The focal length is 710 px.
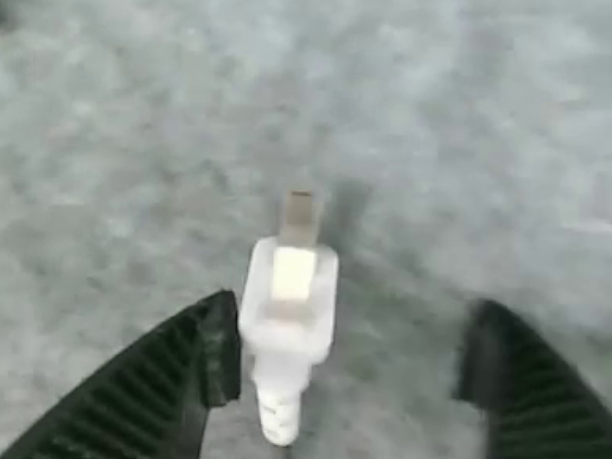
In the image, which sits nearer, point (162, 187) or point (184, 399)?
point (184, 399)

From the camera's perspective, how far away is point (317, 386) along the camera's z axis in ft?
0.482

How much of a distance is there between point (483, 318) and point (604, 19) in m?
0.052

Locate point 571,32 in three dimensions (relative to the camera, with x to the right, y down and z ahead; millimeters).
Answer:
(37, -28, 100)

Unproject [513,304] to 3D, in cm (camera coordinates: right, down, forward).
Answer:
(3.6, 1.3, 12.4)

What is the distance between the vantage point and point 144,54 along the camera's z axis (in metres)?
0.122

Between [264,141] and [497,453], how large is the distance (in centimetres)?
6.2

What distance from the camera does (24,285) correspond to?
0.518 ft

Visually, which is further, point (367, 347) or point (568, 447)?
point (367, 347)

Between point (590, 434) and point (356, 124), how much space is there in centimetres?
5.7

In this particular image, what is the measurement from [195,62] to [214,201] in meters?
0.026

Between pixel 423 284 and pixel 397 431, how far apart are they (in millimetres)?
36

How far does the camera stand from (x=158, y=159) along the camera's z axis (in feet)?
0.433

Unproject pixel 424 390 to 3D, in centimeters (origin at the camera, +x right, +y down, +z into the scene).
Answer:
(2.3, 3.1, 13.9)

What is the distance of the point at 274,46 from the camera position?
0.375 ft

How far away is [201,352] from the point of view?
0.374ft

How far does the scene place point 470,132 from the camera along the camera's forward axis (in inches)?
4.38

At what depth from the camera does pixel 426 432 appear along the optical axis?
144 millimetres

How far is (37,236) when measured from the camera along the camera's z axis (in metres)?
0.150

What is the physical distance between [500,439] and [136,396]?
5.0cm

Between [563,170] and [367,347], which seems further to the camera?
[367,347]
